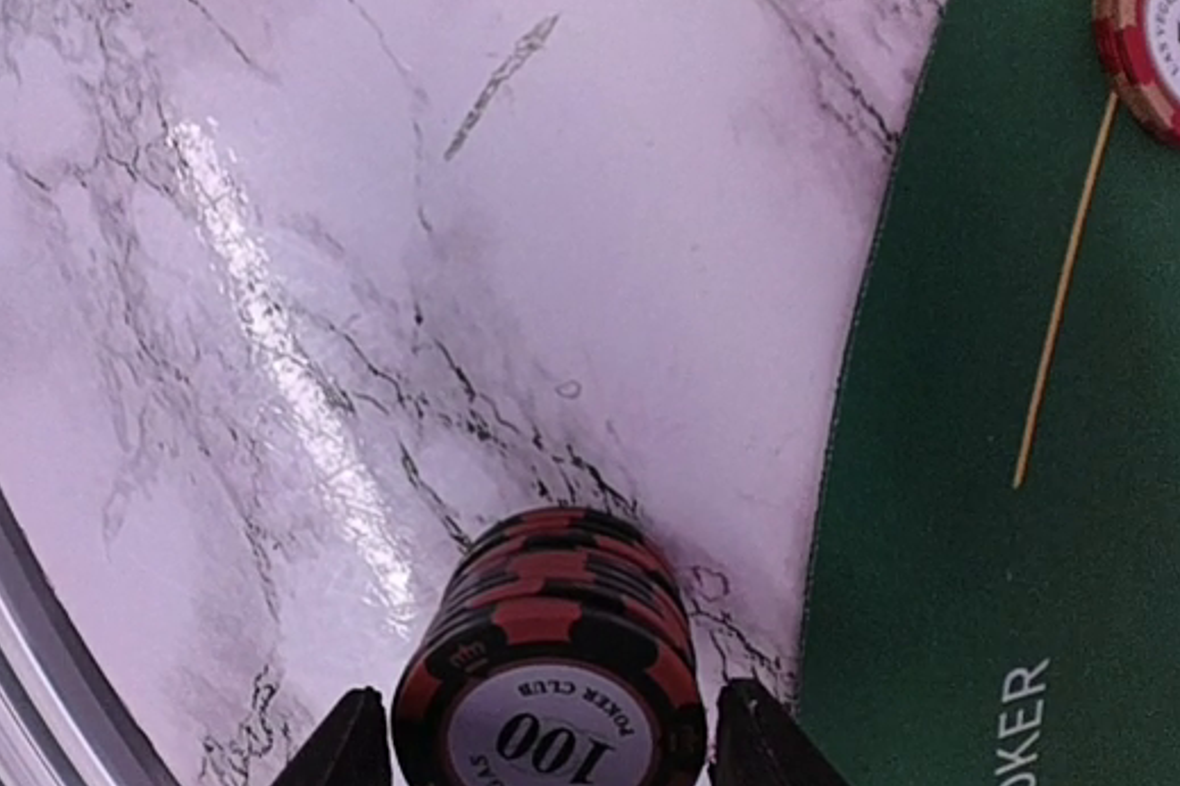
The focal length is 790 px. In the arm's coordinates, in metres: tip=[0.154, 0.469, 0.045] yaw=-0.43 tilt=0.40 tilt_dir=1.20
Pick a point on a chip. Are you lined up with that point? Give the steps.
Chip: at (1178, 42)
Spot straight below the gripper: (554, 727)
Offset right in the picture ~ 0.114 m
Offset up in the picture ~ 0.103 m
Picture right, in the arm's axes = (cos(yaw), sin(yaw)) = (cos(-0.43), sin(-0.43)) = (0.909, -0.417)
Picture up, in the arm's axes = (-sin(yaw), cos(yaw)) = (0.417, 0.909)
Move = offset right * picture right + offset up * picture up = 0.114 * (0.909, -0.417) + 0.103 * (0.417, 0.909) = (0.147, 0.046) m
New position = tip + move = (0.154, 0.469) + (0.147, 0.046) = (0.301, 0.515) m
Length of the move = sqrt(0.147**2 + 0.046**2) = 0.154 m
Lined up (within 0.02 m)? 0.154 >= 0.02, so no
